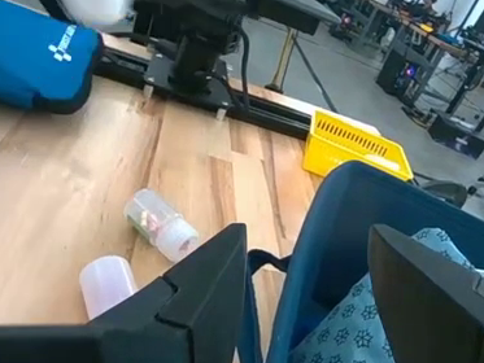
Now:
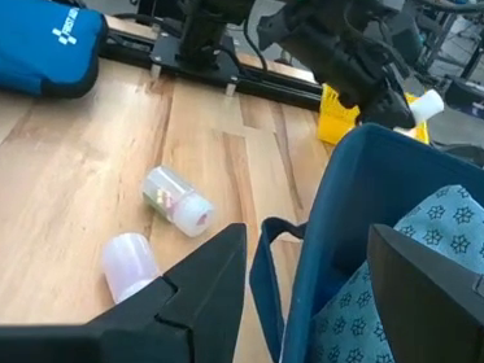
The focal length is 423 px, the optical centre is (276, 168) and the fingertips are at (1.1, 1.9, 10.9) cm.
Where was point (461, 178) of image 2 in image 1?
[439, 217]
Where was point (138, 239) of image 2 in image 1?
[119, 261]
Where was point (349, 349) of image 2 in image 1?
out of view
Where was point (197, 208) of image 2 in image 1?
[181, 233]
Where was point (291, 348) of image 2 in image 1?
out of view
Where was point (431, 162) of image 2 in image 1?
[411, 200]
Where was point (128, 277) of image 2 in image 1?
[106, 300]
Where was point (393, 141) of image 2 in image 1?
[376, 179]
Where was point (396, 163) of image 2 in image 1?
[378, 200]
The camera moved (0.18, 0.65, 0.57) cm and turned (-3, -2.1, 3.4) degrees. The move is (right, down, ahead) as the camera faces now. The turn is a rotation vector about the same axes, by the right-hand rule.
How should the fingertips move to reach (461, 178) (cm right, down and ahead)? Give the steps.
Match in image 1: (439, 217)
Lens distortion: small
Without the rotation = (439, 217) rotated by (3, 2.1, -3.4) degrees = (458, 185)
Shift in y = 185 - 178 = 7 px, too small to triangulate
Estimated depth ≈ 32.2 cm
Right of the camera = (x - centre x) · depth / focal length = (461 - 276) · 32.2 / 423 = 14.1 cm
Down from the camera = (y - centre y) · depth / focal length = (178 - 168) · 32.2 / 423 = 0.8 cm
Offset = (right, down, depth) - fingertips = (14.1, 0.8, 32.2) - (1.1, 1.9, 10.9) = (13.0, -1.1, 21.3) cm
Would closing now pinch that exact spot? no
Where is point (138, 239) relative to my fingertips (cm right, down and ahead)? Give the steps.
Match in image 1: (119, 261)
Lens distortion: small
Without the rotation = (119, 261) rotated by (3, 2.1, -3.4) degrees = (143, 245)
Shift in y = 245 - 239 = 6 px, too small to triangulate
Estimated depth ≈ 28.9 cm
Right of the camera = (x - centre x) · depth / focal length = (138 - 276) · 28.9 / 423 = -9.4 cm
Down from the camera = (y - centre y) · depth / focal length = (239 - 168) · 28.9 / 423 = 4.9 cm
Offset = (right, down, depth) - fingertips = (-9.4, 4.9, 28.9) - (1.1, 1.9, 10.9) = (-10.5, 3.0, 18.0) cm
Would closing now pinch that exact spot? no
